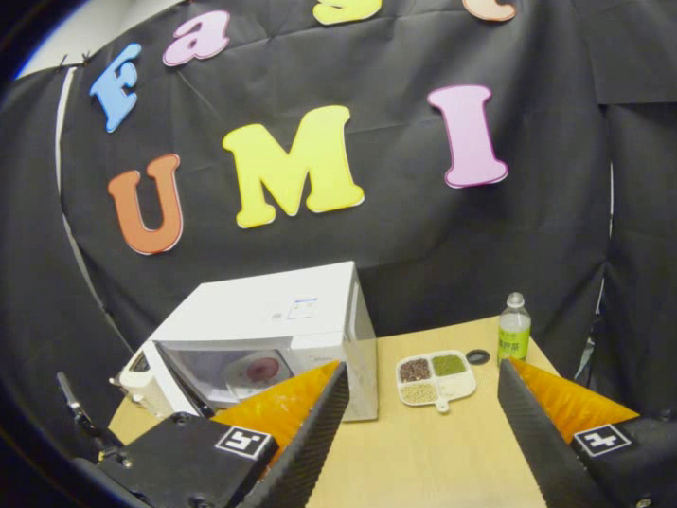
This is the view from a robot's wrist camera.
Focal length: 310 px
**Going by depth from the camera, is the round plate at (260,370) the nearer one relative to the white divided food tray at (436,377)? Yes or no?**
no

**checking depth order, the small black lid at (477,356) or the green-labelled bottle at (513,329) nearer the camera?**
the green-labelled bottle

**I'm wondering how far the white divided food tray at (436,377) is from the small black lid at (477,356).**
11.6 centimeters

